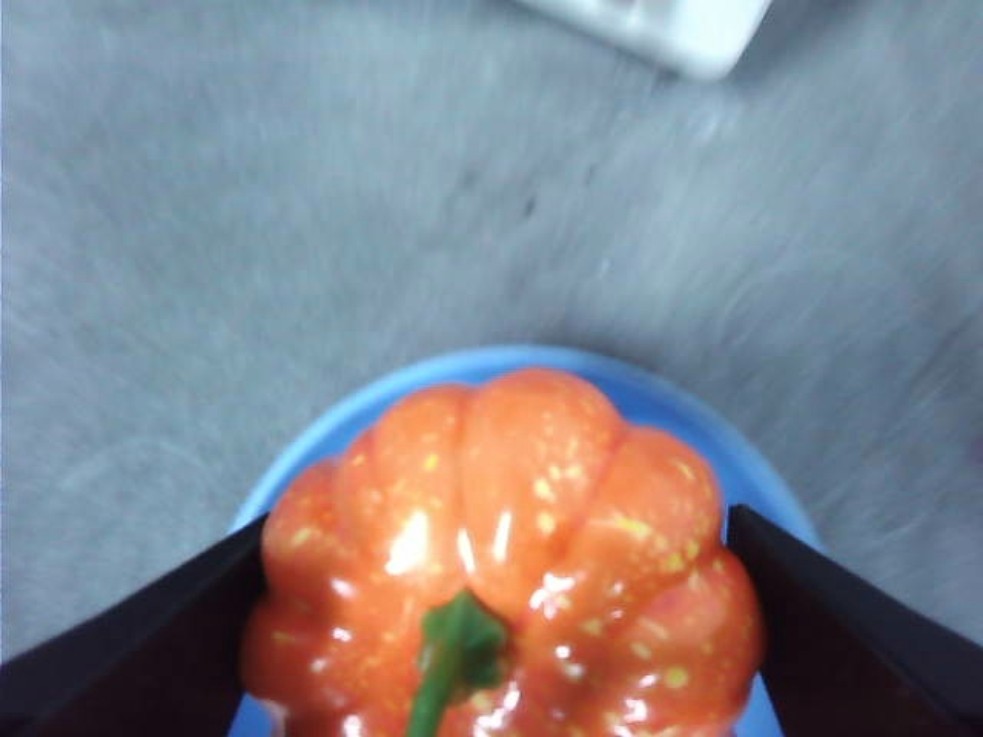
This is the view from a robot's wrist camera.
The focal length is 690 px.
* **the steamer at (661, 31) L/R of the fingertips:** right
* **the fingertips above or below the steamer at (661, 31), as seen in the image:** below
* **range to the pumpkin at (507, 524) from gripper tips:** 4 cm
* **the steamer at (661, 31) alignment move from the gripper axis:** right: 4 cm and up: 9 cm
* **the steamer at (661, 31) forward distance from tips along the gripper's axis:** 12 cm
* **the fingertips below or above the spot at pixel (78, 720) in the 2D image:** above
